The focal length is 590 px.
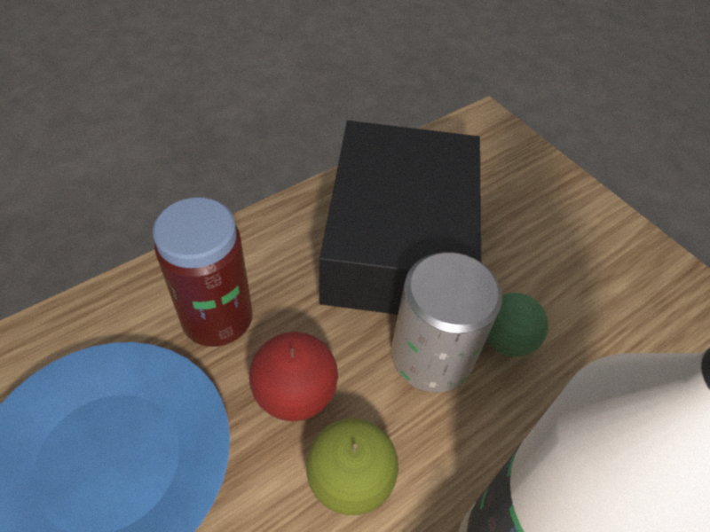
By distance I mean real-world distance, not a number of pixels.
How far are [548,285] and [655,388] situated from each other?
37.7cm

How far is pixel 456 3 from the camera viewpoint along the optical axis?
256.9 cm

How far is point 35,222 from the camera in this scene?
68.20 inches

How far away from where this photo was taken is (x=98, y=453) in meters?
0.464

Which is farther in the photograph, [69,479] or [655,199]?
[655,199]

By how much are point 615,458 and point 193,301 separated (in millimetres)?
330

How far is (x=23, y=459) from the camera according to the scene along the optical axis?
45.5cm

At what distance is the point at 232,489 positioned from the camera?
0.456 m

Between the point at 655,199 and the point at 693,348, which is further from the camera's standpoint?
the point at 655,199

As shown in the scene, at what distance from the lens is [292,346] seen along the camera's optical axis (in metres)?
0.460

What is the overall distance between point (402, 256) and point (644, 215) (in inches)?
64.07

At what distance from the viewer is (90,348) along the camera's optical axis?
50.0 centimetres

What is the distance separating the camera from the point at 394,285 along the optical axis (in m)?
0.520

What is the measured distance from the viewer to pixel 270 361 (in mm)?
454

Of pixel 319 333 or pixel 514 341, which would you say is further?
pixel 319 333

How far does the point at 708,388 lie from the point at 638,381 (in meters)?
0.032

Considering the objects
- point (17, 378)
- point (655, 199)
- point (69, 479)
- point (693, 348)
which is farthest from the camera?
point (655, 199)

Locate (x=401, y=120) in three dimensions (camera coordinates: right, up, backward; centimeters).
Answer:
(16.4, 51.5, -208.9)

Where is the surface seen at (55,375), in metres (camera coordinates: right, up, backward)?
(-0.246, -0.090, -0.487)

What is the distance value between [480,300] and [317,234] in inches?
8.84

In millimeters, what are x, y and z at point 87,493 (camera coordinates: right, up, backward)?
(-201, -171, -446)

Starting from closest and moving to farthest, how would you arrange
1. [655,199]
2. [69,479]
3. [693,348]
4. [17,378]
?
[69,479] < [17,378] < [693,348] < [655,199]

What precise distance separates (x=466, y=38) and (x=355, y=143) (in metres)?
2.044
